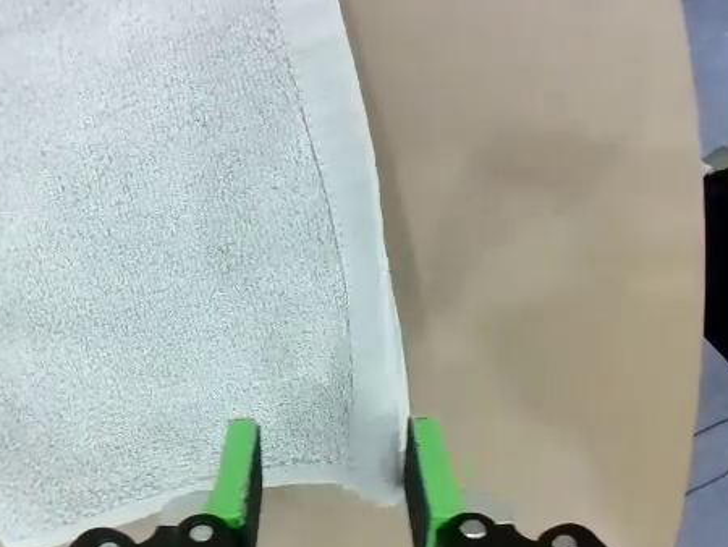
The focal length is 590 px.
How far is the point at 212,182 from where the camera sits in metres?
0.170

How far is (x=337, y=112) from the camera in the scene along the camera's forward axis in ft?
0.558

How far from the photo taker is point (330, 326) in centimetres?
18.5

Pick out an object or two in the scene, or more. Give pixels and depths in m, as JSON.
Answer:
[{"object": "towel", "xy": [102, 217], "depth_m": 0.167}]

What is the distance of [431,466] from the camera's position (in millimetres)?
125

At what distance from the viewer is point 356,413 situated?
0.629ft

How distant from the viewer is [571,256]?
0.638 feet

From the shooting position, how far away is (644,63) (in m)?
0.183

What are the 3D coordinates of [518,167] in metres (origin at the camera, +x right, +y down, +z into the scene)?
(0.050, -0.034, 0.184)

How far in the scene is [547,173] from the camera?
18.6 cm

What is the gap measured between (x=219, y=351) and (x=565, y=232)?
12.1 centimetres

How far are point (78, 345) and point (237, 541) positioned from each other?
0.106 m

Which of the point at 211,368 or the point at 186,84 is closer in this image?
the point at 186,84

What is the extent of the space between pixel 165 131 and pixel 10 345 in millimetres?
89

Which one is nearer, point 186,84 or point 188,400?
point 186,84

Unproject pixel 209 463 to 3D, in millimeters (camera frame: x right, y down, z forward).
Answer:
(-53, 65, 190)

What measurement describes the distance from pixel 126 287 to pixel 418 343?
96 mm
